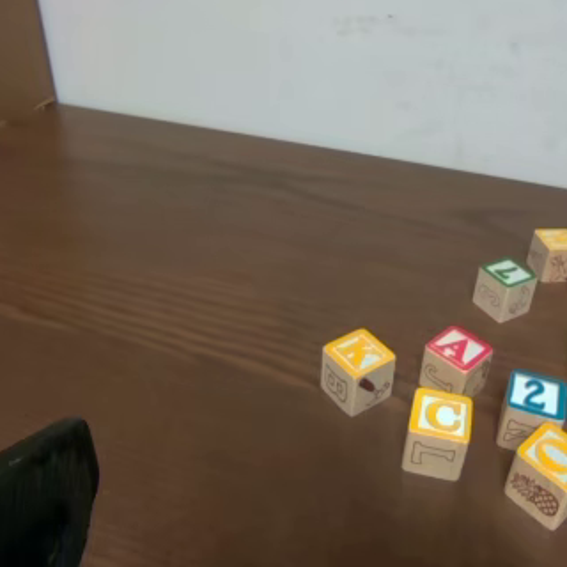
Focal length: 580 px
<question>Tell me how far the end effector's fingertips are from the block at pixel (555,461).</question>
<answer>7.9 inches</answer>
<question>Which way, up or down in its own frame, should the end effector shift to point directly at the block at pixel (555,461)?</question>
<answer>down</answer>
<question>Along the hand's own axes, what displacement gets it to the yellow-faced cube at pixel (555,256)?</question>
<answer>right 5.5 inches / down 4.9 inches / forward 12.4 inches</answer>
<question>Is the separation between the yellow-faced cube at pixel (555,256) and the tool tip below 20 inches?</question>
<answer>yep</answer>
